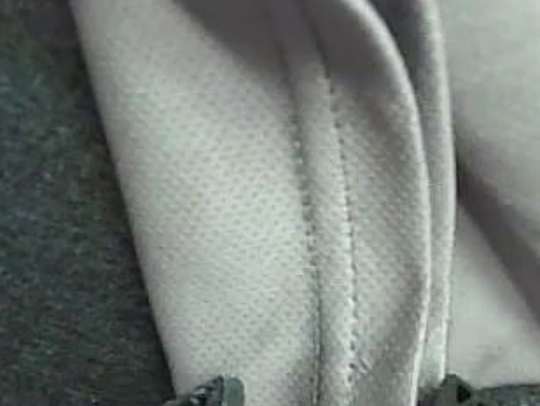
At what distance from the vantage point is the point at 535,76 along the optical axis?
0.373 feet

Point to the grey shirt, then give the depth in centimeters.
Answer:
(504, 132), 11.6 centimeters

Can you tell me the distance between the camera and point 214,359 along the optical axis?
0.130 meters

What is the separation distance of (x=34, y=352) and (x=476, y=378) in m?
0.078

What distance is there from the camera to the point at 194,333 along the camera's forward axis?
0.423 ft

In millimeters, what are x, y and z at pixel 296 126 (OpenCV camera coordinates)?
(4, -11, 120)

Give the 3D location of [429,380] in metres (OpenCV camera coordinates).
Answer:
(0.026, 0.029, 0.129)

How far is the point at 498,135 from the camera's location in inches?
4.59

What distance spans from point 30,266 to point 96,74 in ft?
0.124

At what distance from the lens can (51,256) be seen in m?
0.134

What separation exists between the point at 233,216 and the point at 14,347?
0.163ft

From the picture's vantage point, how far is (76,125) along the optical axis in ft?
0.414

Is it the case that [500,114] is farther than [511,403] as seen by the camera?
No

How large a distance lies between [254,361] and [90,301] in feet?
0.101

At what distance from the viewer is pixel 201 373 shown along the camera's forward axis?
0.131 metres

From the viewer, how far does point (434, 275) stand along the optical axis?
0.408 feet
